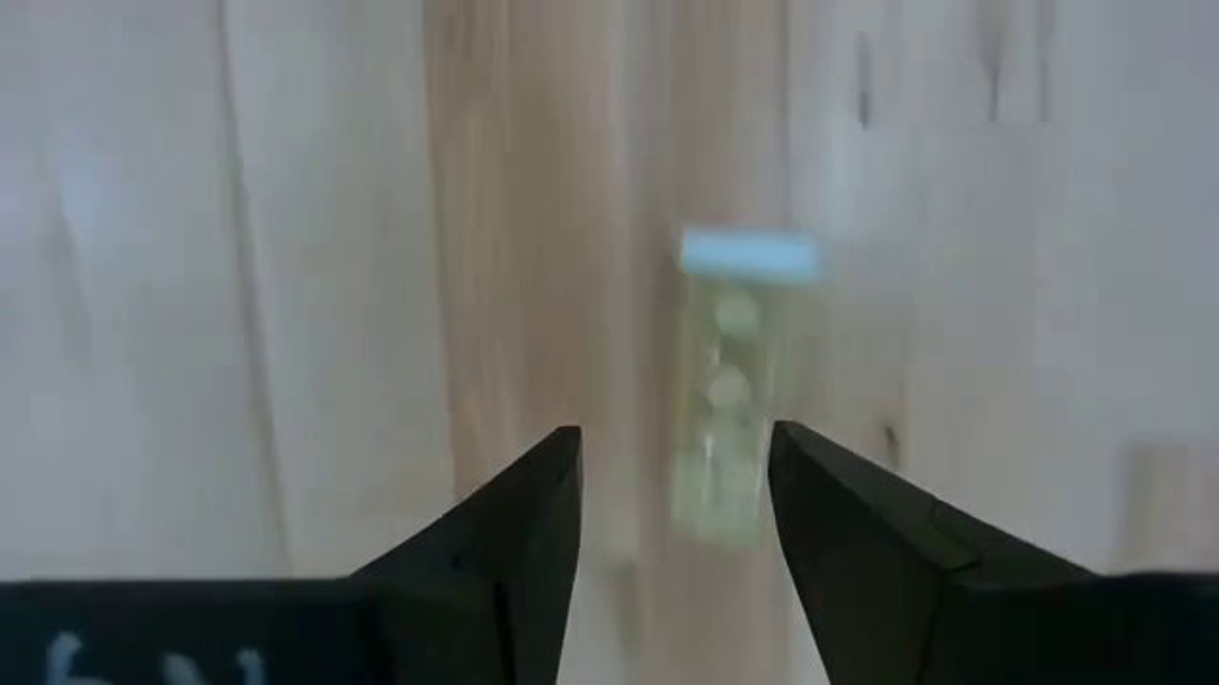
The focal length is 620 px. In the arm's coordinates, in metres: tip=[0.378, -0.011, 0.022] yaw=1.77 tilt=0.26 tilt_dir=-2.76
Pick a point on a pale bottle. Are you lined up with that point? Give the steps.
Pale bottle: pixel (734, 389)
Spot straight below the gripper: (667, 413)
Error right in the image ≈ 0.015 m
Error up in the image ≈ 0.005 m
Image right, in the arm's axes = (cos(yaw), sin(yaw)) = (cos(1.77), sin(1.77)) = (-0.198, 0.980)
Image up, in the arm's axes = (-sin(yaw), cos(yaw)) = (-0.980, -0.198)
Move = error right × image right + error up × image up = 0.015 × (-0.198, 0.980) + 0.005 × (-0.980, -0.198) = (-0.008, 0.014) m
Goal = tip + move = (0.378, -0.011) + (-0.008, 0.014) = (0.370, 0.003) m
Distance to move = √((-0.008)² + 0.014²) = 0.016 m
Lined up (within 0.02 m)? 0.016 < 0.02, so yes
